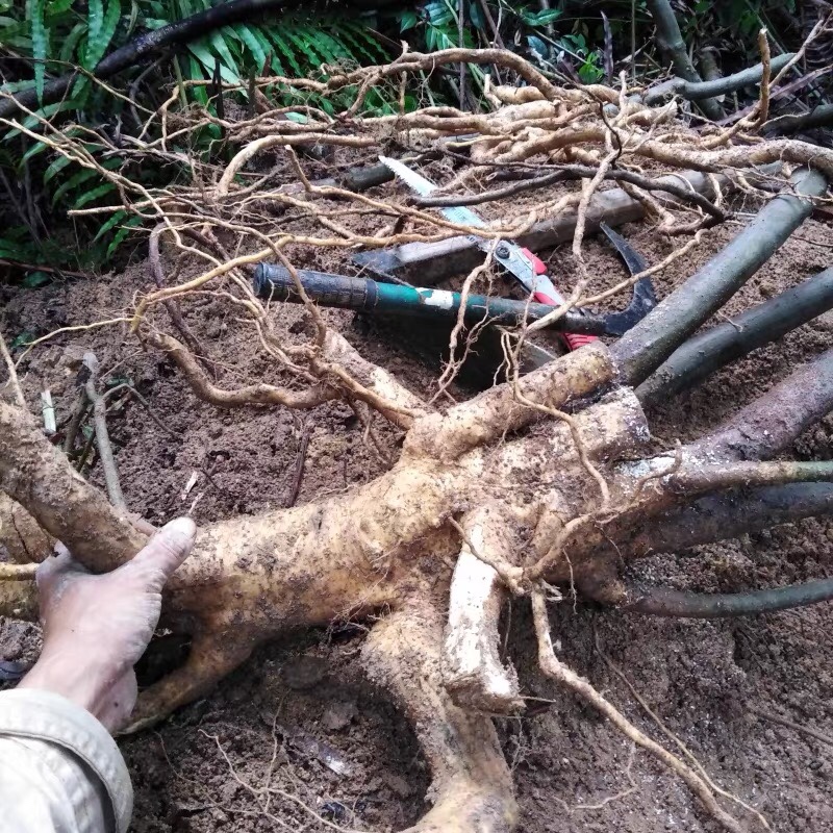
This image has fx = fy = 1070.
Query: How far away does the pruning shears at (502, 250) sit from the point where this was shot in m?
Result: Roughly 1.5 meters
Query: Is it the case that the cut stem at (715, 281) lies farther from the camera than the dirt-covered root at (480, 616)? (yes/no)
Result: Yes
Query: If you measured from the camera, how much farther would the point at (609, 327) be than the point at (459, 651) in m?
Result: Roughly 0.3 meters
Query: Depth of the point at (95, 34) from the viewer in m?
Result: Roughly 1.7 meters
